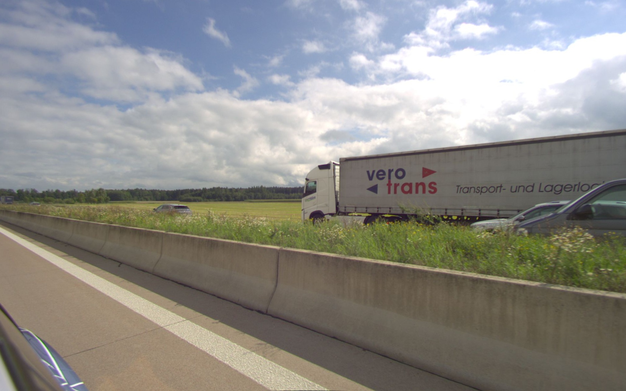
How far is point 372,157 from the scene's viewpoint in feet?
53.9

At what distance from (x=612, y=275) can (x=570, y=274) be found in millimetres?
257

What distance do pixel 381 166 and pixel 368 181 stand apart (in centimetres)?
96

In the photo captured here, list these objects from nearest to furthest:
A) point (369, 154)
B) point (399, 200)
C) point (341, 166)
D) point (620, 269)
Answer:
point (620, 269)
point (399, 200)
point (369, 154)
point (341, 166)

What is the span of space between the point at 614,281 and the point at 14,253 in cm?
1292

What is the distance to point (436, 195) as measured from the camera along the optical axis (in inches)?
559

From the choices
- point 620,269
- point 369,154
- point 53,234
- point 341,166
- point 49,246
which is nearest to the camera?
point 620,269

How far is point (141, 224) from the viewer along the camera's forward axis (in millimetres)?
8126

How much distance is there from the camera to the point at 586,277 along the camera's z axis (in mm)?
2416

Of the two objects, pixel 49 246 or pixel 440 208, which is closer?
pixel 49 246

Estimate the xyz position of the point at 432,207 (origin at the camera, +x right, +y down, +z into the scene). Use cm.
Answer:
(546, 56, 1431)

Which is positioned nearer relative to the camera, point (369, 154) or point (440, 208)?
point (440, 208)

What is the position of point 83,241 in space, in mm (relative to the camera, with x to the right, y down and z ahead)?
(-6975, 1419, 10120)

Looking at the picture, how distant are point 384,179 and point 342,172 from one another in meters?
2.62

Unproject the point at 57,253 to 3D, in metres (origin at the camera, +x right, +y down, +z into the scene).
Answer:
(-7.17, 1.63, 9.32)

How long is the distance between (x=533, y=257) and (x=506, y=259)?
1.28 feet

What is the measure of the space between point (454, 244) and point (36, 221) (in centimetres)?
1928

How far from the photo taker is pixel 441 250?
4.02 m

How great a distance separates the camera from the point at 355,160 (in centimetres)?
1738

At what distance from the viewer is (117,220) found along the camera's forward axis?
9332 mm

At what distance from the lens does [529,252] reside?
3.43 meters

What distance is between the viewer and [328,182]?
732 inches

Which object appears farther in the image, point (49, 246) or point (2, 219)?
point (2, 219)
